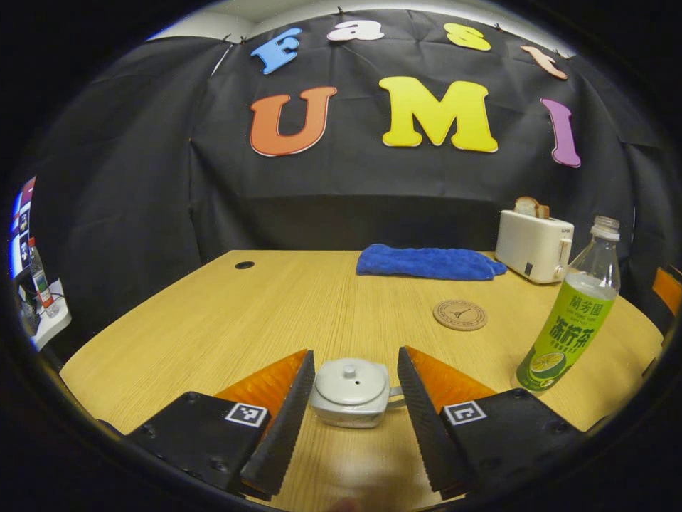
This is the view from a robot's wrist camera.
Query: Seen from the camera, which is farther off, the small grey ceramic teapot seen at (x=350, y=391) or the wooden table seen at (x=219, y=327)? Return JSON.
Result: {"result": "wooden table"}
